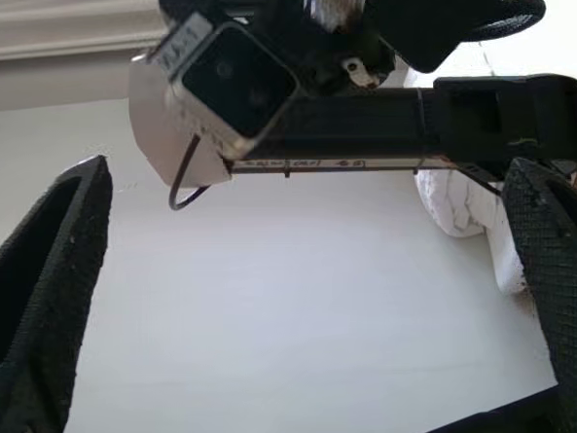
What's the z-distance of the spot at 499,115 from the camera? The distance from the camera to the spot at 499,115 is 53.6cm.
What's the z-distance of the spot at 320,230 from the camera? The distance from the camera to the spot at 320,230 is 218.9cm.
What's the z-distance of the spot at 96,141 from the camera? The distance from the camera to the spot at 96,141 is 256.9cm.
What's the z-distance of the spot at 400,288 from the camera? The distance from the camera to the spot at 400,288 is 200.8cm.
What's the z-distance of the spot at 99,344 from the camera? The distance from the camera to the spot at 99,344 is 192.0cm.
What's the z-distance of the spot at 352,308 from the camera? The distance from the camera to the spot at 352,308 is 196.6cm.
